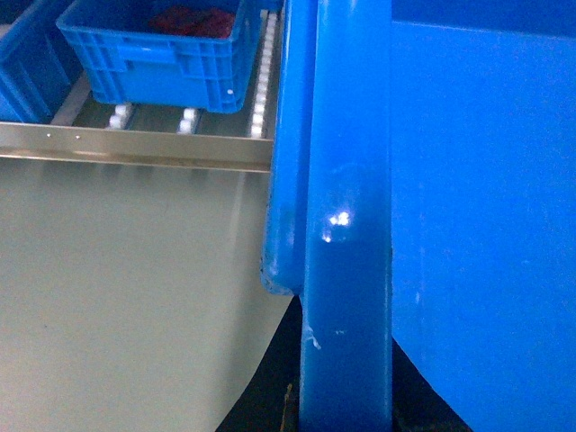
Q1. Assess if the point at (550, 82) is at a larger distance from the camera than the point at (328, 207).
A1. yes

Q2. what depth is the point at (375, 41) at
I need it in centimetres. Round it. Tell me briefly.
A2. 7 centimeters.

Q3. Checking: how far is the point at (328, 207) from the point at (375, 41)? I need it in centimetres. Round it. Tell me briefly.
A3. Around 4 centimeters, point to point.

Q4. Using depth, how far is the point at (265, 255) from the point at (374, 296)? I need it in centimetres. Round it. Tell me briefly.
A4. 3 centimeters or so.

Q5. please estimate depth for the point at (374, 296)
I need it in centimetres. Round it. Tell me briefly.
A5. That's 7 centimeters.

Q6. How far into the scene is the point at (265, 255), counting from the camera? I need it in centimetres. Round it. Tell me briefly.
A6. It's roughly 8 centimeters from the lens.

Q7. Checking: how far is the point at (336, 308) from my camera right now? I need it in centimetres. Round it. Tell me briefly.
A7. That's 6 centimeters.

